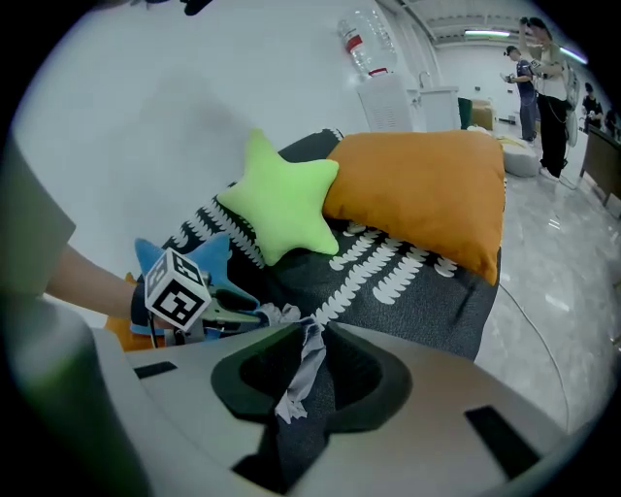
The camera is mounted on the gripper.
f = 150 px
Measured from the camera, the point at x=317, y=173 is 32.5 centimeters away.
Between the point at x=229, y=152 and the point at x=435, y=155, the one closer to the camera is the point at x=435, y=155.
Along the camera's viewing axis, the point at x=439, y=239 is 20.4 centimeters out.
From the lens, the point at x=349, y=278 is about 31.3 centimeters away.
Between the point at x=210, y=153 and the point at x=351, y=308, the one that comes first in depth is the point at x=351, y=308.
